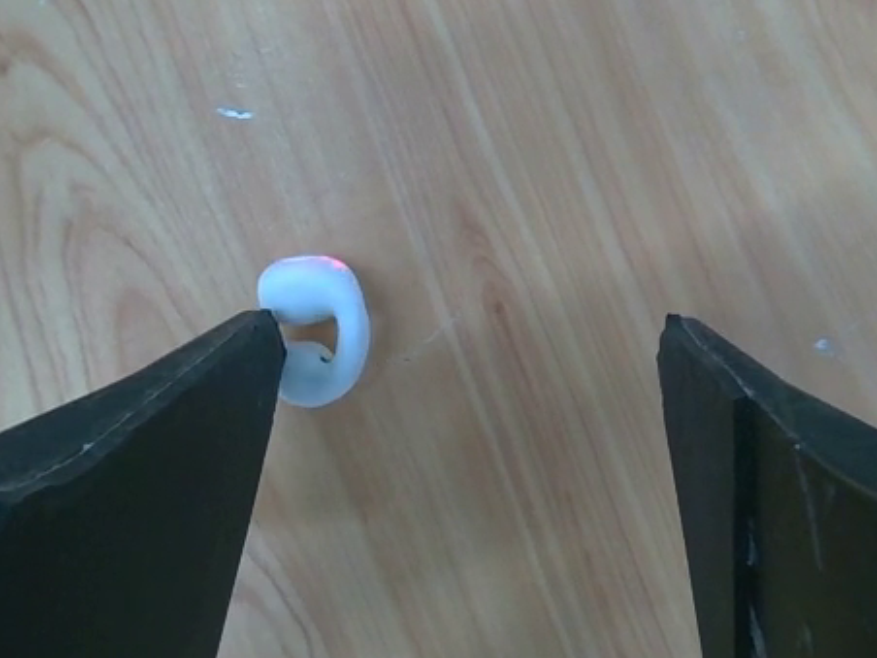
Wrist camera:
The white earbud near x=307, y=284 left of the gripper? Yes.
